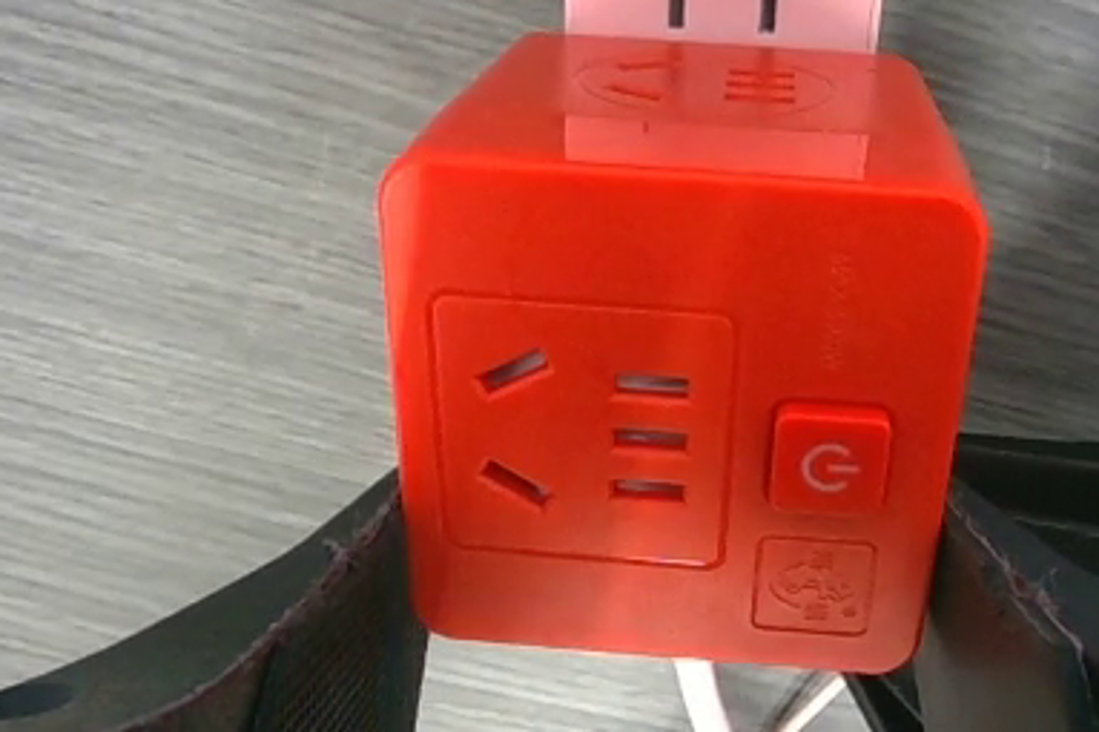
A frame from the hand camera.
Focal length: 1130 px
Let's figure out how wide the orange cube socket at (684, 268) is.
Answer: About 2.3 inches
